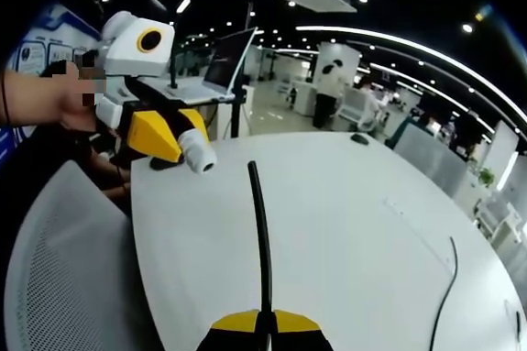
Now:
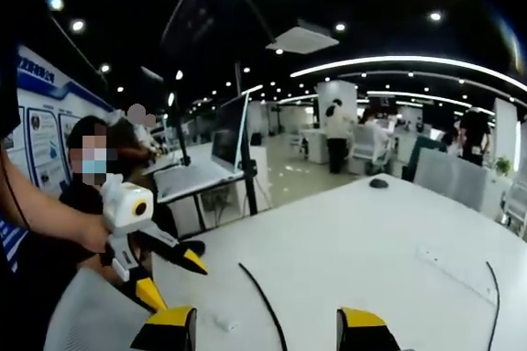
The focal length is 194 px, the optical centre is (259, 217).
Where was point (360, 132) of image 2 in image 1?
[352, 95]
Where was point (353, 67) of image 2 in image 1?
[363, 37]
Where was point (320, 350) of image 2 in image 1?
[289, 257]
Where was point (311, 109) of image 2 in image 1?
[307, 64]
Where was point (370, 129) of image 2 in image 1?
[363, 95]
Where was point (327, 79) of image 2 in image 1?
[333, 40]
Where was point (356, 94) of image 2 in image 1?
[358, 62]
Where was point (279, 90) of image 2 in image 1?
[279, 39]
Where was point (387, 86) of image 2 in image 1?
[392, 65]
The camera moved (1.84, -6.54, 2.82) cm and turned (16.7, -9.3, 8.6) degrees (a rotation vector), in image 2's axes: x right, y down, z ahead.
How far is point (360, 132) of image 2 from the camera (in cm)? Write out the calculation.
Same point in image 1: (352, 95)
Lens distortion: too large to triangulate
Depth by eye ~ 248.1 cm
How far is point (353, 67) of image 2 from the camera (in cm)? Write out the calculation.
Same point in image 1: (363, 37)
Lens distortion: too large to triangulate
Depth by eye ~ 341.0 cm
